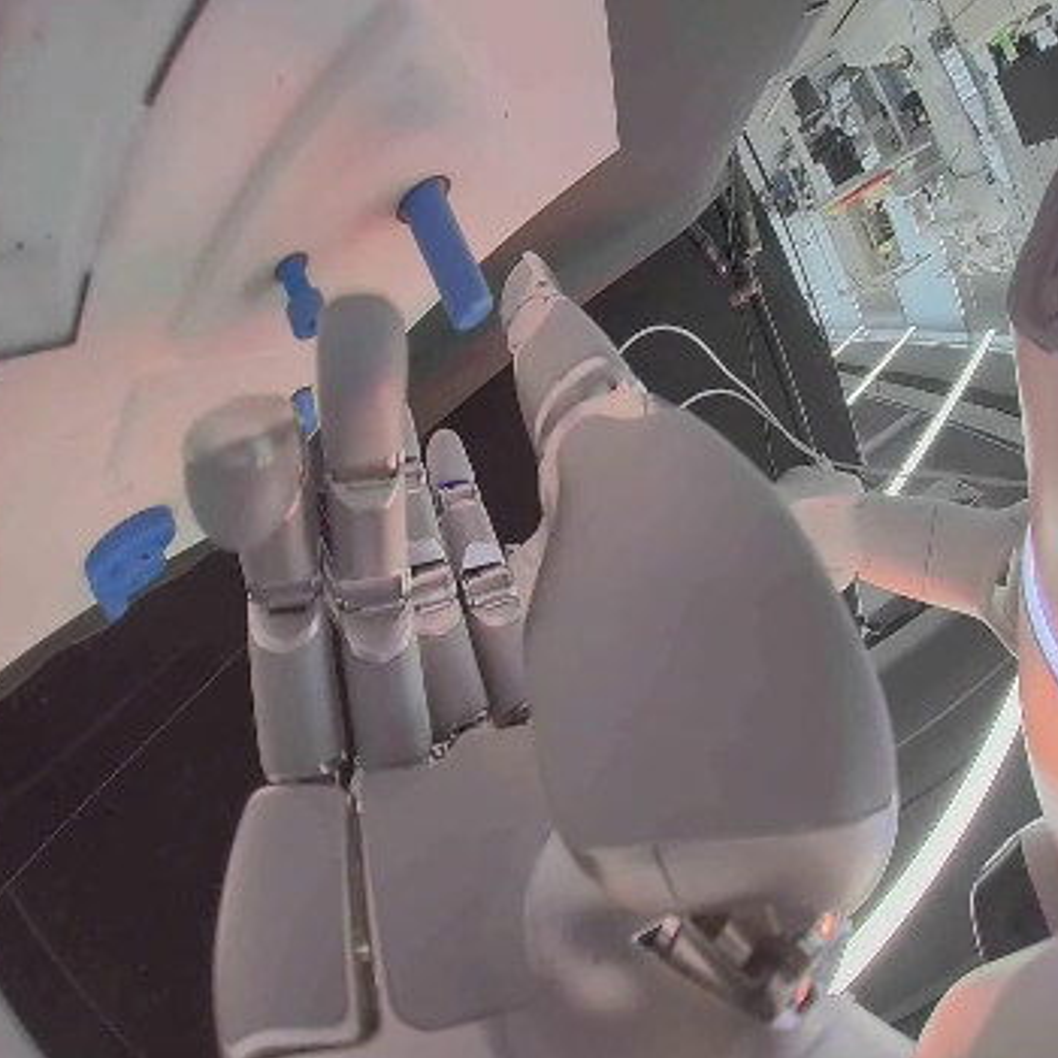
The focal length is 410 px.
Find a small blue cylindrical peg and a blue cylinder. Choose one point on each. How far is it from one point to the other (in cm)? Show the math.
Small blue cylindrical peg: pixel (303, 300), depth ≈ 10.8 cm
Blue cylinder: pixel (424, 210), depth ≈ 12.5 cm
Difference across the image ≈ 4.5 cm
Depth difference = 12.5 − 10.8 = 1.7 cm
Straight-line distance = √(difference across the image² + depth difference²) = √(4.5² + 1.7²) = 4.8 cm
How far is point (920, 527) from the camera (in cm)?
33.4
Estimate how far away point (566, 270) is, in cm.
38.1
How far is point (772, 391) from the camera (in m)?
0.628
